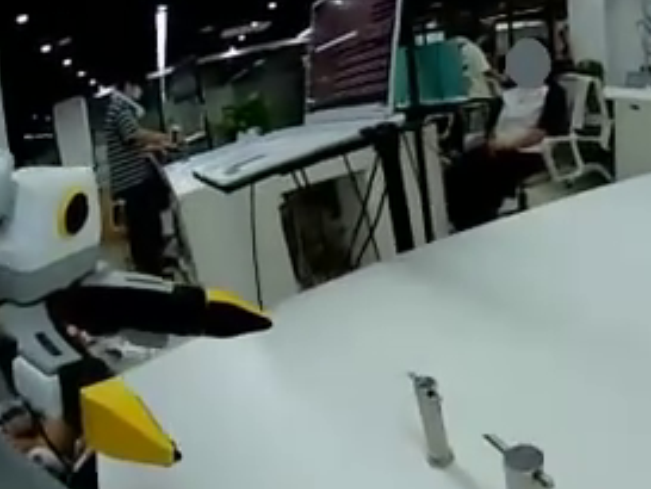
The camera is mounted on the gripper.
Tell me how far it is between pixel (346, 418) and pixel (544, 127). Give it in centimeters. Return JSON.
Answer: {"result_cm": 253.2}
Tell me how far it is between pixel (497, 213) and pixel (151, 177). Give it in centimeters. Return JSON.
Answer: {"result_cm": 229.6}
Tell me how far it is between pixel (397, 456) and pixel (139, 411). Give it in centimeters. Return JSON.
Answer: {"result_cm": 19.6}
i need the depth for pixel (544, 127)
Give it in centimeters. Return JSON.
Answer: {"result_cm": 250.0}
From the camera, how far is pixel (497, 213) in centimeters? Return JSON.
Answer: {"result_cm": 246.9}
Measure how much further back pixel (346, 418) is relative to pixel (397, 456). Give it in centimeters. Return JSON.
Answer: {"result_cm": 5.7}
Give the depth of pixel (151, 177) relative to the camera. Give it in centimeters. Return JSON.
Answer: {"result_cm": 335.5}
